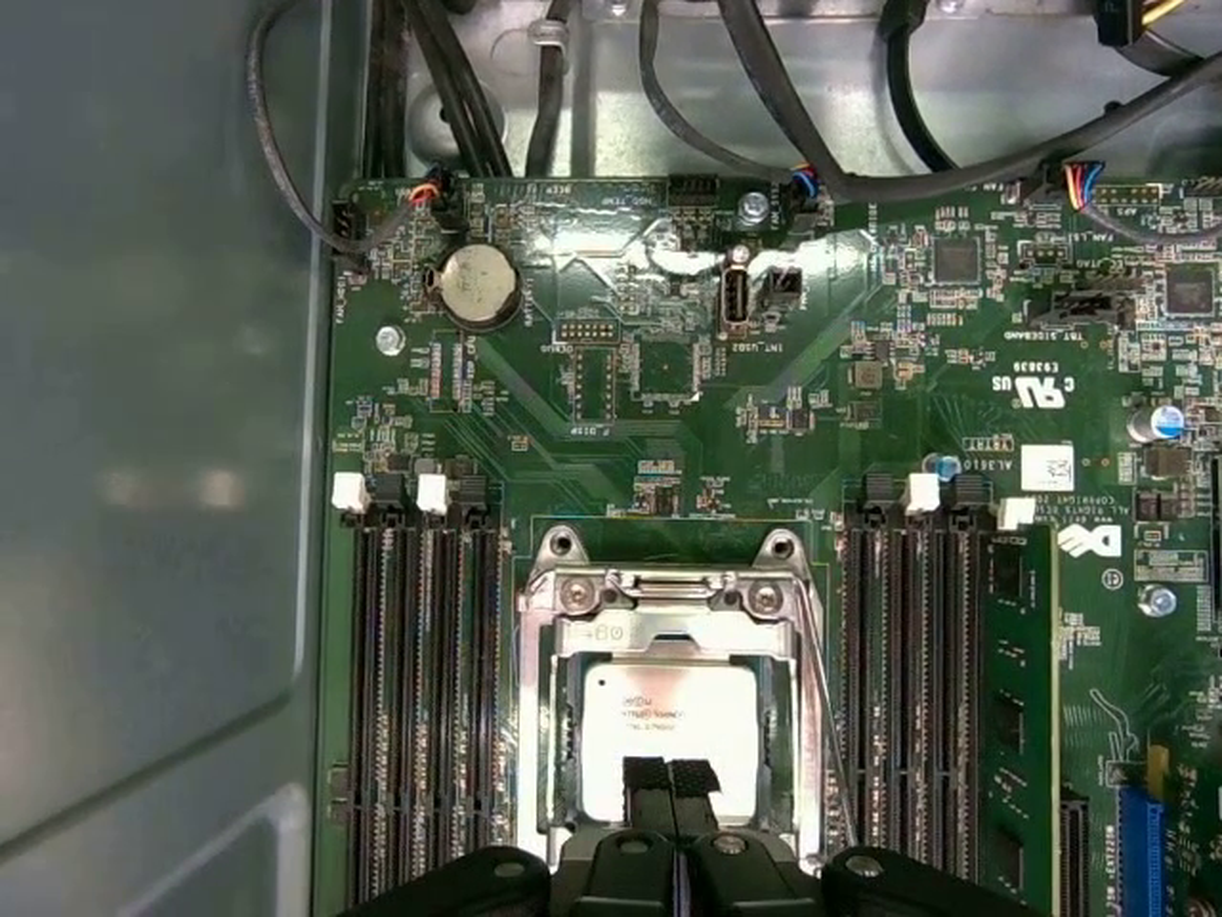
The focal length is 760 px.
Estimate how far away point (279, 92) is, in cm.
17.5
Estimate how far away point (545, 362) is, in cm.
19.7
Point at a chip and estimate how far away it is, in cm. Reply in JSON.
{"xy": [1190, 281], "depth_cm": 18.8}
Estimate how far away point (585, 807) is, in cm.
18.2
